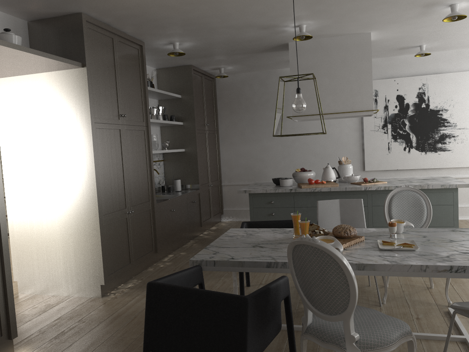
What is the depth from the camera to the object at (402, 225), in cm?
270.8
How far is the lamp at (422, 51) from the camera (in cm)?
525.2
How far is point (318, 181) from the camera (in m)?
4.487
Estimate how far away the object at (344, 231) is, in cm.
257.6
